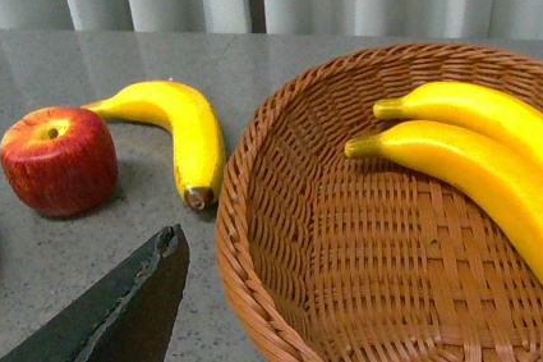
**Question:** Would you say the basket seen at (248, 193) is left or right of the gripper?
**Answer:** left

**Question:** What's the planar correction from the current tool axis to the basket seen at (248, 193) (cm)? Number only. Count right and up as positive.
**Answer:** -5.5, -9.7

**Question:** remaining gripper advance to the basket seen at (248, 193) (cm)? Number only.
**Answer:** 13.7

